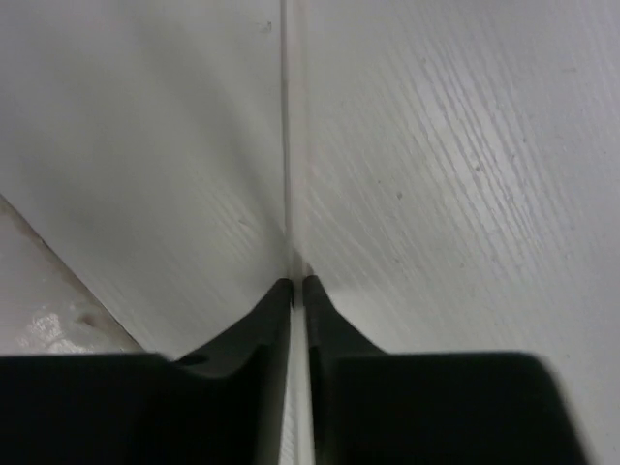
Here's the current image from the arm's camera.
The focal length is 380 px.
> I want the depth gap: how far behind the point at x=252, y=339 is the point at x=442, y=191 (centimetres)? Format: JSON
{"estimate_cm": 4.8}
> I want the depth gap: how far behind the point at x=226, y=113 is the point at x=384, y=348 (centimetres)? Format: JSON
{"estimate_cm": 3.0}
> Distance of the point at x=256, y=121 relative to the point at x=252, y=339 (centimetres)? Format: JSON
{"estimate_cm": 7.5}
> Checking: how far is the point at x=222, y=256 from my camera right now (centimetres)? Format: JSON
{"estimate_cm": 14.6}
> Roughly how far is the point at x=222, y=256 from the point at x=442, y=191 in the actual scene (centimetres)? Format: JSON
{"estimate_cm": 8.4}
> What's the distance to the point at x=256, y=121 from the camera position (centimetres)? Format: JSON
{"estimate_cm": 12.8}
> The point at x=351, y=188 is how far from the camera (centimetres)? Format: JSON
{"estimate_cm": 13.5}
